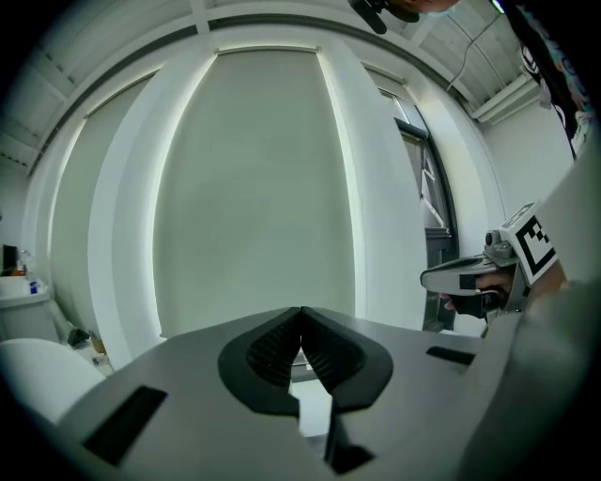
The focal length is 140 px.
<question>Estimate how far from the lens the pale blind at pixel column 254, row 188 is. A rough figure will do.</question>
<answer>0.50 meters or so.</answer>
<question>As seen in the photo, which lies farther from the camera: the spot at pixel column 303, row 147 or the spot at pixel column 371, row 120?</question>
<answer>My answer is the spot at pixel column 303, row 147.</answer>
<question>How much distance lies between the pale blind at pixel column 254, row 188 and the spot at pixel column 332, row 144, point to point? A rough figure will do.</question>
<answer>It comes to 0.39 meters.</answer>
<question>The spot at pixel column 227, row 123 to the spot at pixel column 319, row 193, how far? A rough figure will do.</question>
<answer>Around 0.54 meters, point to point.</answer>
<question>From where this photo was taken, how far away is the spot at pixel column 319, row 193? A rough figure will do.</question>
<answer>The depth is 0.53 meters.</answer>
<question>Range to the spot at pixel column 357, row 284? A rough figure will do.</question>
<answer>It's roughly 0.52 meters from the lens.</answer>
